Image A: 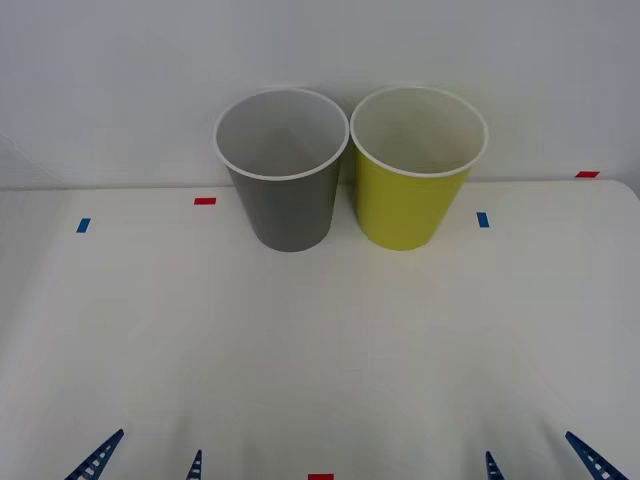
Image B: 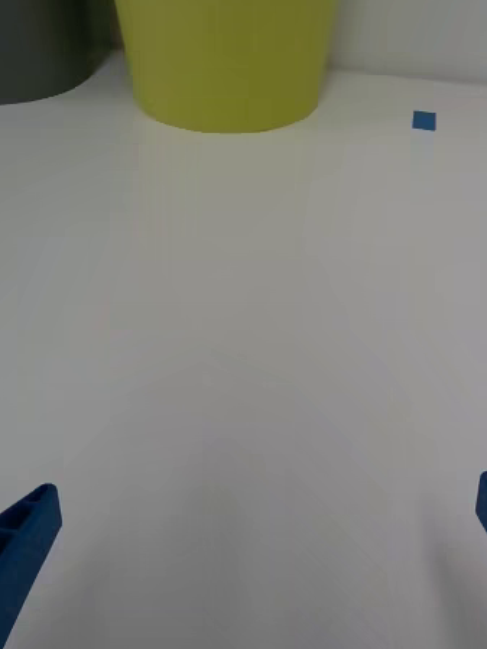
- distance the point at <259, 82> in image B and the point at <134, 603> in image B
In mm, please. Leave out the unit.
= 361
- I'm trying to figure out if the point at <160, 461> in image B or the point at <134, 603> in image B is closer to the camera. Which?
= point at <134, 603> in image B
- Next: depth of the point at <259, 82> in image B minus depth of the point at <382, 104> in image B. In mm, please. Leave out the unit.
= -77
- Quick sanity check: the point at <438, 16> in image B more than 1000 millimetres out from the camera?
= no
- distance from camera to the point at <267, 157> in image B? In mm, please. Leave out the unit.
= 413
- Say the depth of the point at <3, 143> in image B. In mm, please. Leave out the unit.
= 420
